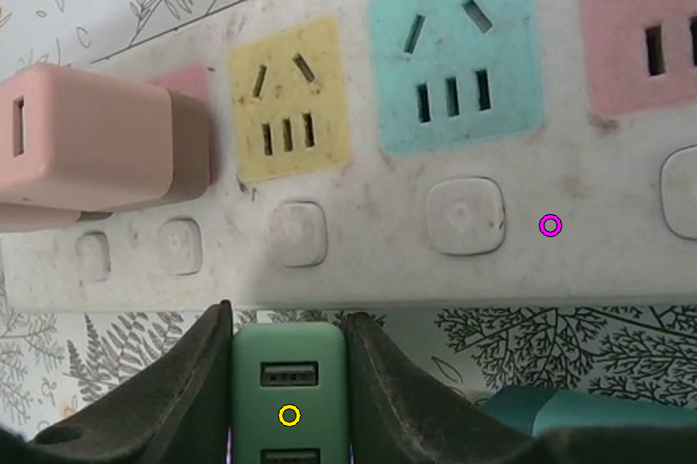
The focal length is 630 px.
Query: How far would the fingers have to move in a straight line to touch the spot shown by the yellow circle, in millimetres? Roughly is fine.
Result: 25 millimetres
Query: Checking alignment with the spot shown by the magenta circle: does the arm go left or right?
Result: Right
